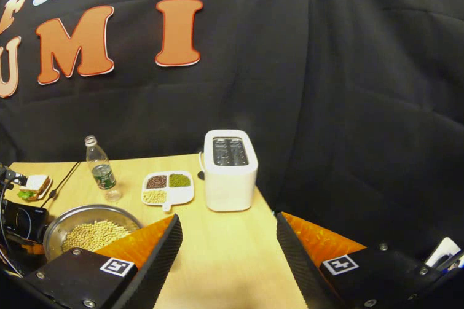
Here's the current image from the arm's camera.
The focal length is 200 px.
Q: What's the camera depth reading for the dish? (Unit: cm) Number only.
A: 53.9
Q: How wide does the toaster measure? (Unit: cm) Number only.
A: 11.7
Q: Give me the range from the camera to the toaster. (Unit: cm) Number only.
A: 40.8
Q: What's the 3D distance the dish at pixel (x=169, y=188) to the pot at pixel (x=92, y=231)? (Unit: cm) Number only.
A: 27.4
